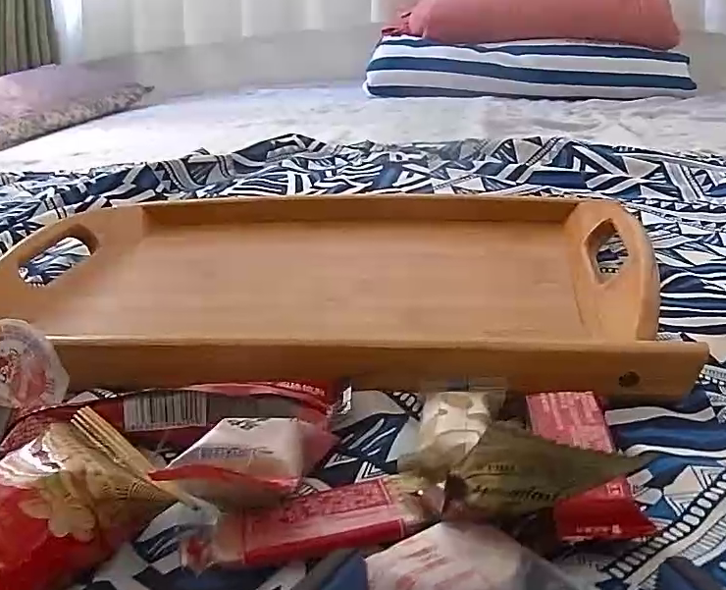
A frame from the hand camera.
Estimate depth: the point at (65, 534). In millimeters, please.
It's about 188 mm away.

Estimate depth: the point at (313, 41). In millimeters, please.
It's about 1798 mm away.

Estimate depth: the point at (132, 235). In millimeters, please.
It's about 522 mm away.

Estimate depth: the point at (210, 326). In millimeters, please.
It's about 356 mm away.

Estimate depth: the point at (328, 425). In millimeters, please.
It's about 262 mm away.

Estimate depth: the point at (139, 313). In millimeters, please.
It's about 389 mm away.

